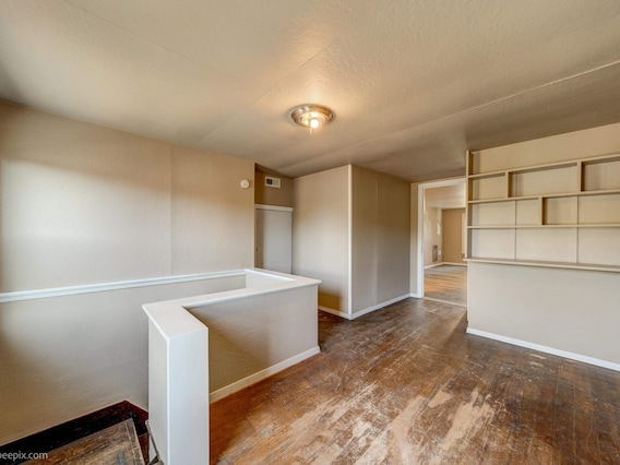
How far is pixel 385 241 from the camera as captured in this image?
456 centimetres

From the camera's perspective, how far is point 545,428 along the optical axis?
1.70 metres

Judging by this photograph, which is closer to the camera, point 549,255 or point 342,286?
point 549,255

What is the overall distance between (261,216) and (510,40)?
3.65 m

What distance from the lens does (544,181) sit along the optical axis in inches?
112

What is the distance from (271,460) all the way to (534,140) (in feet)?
12.9

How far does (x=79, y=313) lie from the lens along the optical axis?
7.42ft

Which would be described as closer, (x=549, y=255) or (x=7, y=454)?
(x=7, y=454)

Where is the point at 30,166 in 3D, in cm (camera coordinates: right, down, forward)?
(-243, -57, 206)

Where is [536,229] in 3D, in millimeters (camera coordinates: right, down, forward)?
(2659, -33, 2918)

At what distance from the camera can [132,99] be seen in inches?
76.7

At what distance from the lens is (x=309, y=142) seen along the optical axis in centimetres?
292

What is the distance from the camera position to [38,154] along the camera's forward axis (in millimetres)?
2098

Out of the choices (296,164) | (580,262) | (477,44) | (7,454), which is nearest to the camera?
(477,44)

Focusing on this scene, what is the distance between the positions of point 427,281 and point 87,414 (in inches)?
275

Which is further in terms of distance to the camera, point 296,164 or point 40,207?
point 296,164

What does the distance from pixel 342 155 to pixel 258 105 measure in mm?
1636

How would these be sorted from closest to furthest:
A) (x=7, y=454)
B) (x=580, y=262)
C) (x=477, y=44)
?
1. (x=477, y=44)
2. (x=7, y=454)
3. (x=580, y=262)

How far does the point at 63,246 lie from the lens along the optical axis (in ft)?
7.26

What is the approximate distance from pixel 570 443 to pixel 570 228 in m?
2.14

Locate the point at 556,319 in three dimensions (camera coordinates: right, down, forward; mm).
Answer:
(2701, 954, 2732)

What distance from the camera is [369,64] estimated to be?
5.05 feet

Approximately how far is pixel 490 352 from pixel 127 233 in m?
4.21
